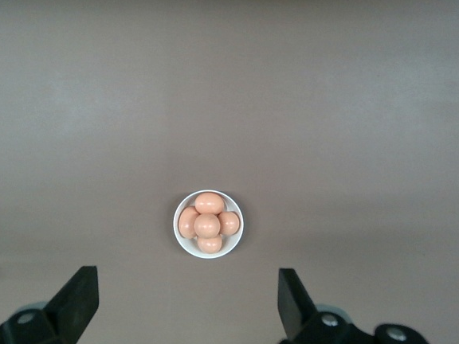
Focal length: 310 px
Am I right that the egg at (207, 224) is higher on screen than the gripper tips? Yep
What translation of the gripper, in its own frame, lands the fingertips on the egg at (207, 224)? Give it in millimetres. Right 9 millimetres, down 83 millimetres, forward 336 millimetres
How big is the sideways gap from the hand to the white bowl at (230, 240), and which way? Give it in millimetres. Right 49 millimetres
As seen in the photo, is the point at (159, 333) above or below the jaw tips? Below
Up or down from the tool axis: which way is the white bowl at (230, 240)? Down
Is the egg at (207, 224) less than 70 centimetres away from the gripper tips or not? Yep
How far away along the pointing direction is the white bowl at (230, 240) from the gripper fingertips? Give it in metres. 0.361 metres
